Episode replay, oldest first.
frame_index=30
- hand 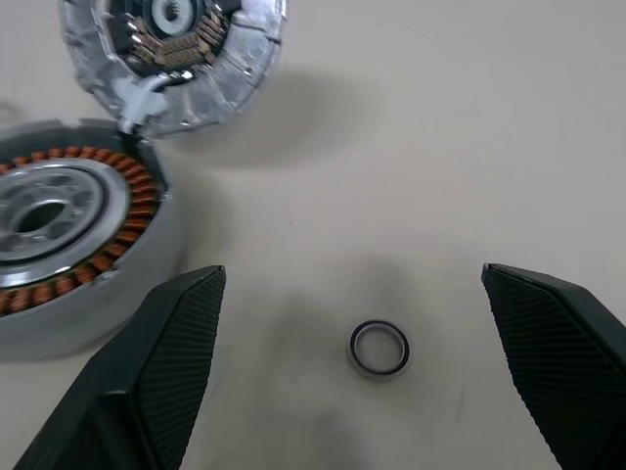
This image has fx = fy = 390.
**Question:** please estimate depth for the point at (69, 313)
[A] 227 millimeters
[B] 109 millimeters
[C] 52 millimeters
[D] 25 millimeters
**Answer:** B

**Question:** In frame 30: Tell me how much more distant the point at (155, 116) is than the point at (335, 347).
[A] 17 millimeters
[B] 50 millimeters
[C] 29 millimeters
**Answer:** C

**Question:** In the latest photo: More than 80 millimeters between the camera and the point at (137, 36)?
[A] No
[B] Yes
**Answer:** B

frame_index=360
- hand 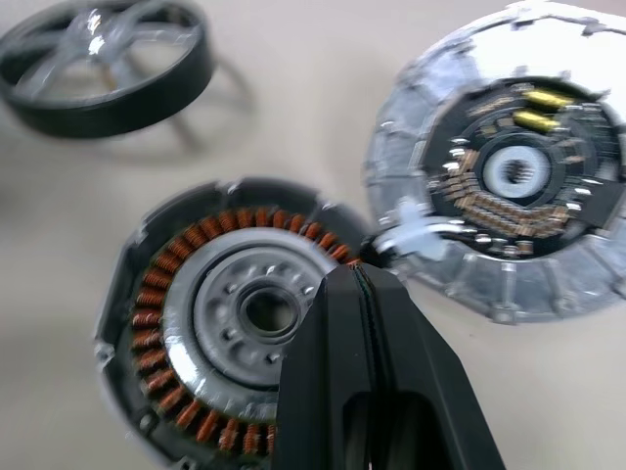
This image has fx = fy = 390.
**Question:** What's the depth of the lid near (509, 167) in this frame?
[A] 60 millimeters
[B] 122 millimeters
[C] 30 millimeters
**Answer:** B

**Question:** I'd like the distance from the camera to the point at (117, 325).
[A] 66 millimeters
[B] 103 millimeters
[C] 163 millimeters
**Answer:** B

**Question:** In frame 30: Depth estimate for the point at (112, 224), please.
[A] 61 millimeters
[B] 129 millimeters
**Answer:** B

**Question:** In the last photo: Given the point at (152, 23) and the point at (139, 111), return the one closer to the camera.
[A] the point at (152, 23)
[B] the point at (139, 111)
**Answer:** B

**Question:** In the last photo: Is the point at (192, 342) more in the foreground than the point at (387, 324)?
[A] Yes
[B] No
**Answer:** B

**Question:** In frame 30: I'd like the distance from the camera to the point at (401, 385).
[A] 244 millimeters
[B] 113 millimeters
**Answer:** B

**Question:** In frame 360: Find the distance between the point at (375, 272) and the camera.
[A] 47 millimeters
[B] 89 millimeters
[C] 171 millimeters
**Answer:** B

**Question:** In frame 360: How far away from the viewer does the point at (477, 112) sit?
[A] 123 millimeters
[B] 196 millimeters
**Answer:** A

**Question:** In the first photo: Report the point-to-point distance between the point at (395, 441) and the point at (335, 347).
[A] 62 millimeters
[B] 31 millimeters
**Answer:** B

